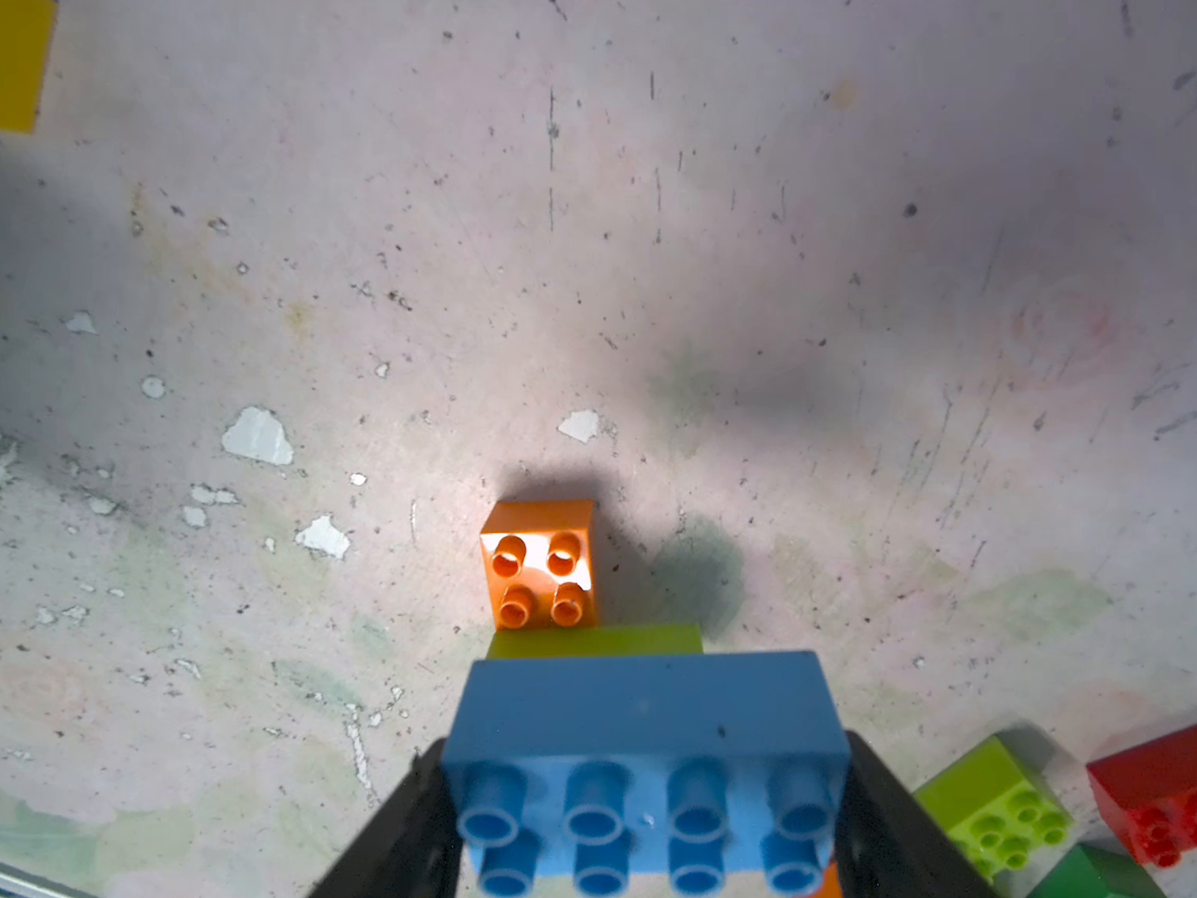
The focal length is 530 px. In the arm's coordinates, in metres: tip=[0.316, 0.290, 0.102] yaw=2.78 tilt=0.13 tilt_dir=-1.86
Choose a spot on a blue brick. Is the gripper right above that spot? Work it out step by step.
Blue brick: at (621, 766)
Going straight down, the gripper lands at: (635, 755)
Gap right in the picture ~ -0.002 m
Gap up in the picture ~ 0.012 m (measured parallel to the ground, though from here the point appears below the landing spot)
Picture right, in the arm's axes = (cos(yaw), sin(yaw)) = (cos(2.78), sin(2.78)) = (-0.935, 0.354)
Picture up, in the arm's axes = (-sin(yaw), cos(yaw)) = (-0.354, -0.935)
Move = gap right * picture right + gap up * picture up = -0.002 * (-0.935, 0.354) + 0.012 * (-0.354, -0.935) = (-0.002, -0.012) m
Target = tip + move = (0.316, 0.290) + (-0.002, -0.012) = (0.314, 0.278) m
Distance to move = sqrt((-0.002)**2 + (-0.012)**2) = 0.012 m
Lined up (within 0.02 m)? 0.012 < 0.02, so yes
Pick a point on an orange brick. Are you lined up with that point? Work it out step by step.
Orange brick: at (538, 536)
Going straight down, the gripper lands at: (635, 755)
Gap right in the picture ~ -0.027 m
Gap up in the picture ~ 0.011 m
Picture right, in the arm's axes = (cos(yaw), sin(yaw)) = (cos(2.78), sin(2.78)) = (-0.935, 0.354)
Picture up, in the arm's axes = (-sin(yaw), cos(yaw)) = (-0.354, -0.935)
Move = gap right * picture right + gap up * picture up = -0.027 * (-0.935, 0.354) + 0.011 * (-0.354, -0.935) = (0.021, -0.020) m
Target = tip + move = (0.316, 0.290) + (0.021, -0.020) = (0.337, 0.270) m
Distance to move = sqrt(0.021**2 + (-0.020)**2) = 0.029 m
Lined up (within 0.02 m)? 0.029 >= 0.02, so no
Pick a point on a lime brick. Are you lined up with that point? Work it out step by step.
Lime brick: at (991, 802)
Going straight down, the gripper lands at: (635, 755)
Gap right in the picture ~ 0.129 m
Gap up in the picture ~ -0.095 m
Picture right, in the arm's axes = (cos(yaw), sin(yaw)) = (cos(2.78), sin(2.78)) = (-0.935, 0.354)
Picture up, in the arm's axes = (-sin(yaw), cos(yaw)) = (-0.354, -0.935)
Move = gap right * picture right + gap up * picture up = 0.129 * (-0.935, 0.354) + (-0.095) * (-0.354, -0.935) = (-0.087, 0.134) m
Target = tip + move = (0.316, 0.290) + (-0.087, 0.134) = (0.229, 0.424) m
Distance to move = sqrt((-0.087)**2 + 0.134**2) = 0.160 m
Lined up (within 0.02 m)? 0.160 >= 0.02, so no
